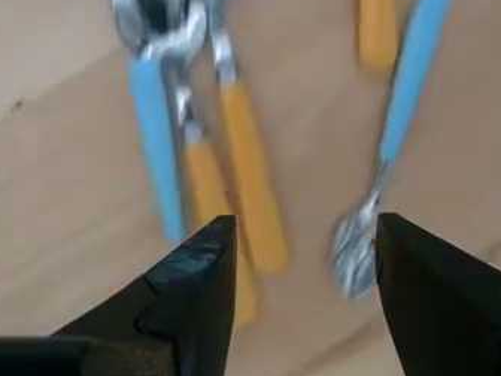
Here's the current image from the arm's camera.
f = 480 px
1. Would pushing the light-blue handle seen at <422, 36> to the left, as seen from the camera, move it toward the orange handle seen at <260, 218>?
Yes
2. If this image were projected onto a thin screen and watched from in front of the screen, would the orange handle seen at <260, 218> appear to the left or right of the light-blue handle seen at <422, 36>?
Left
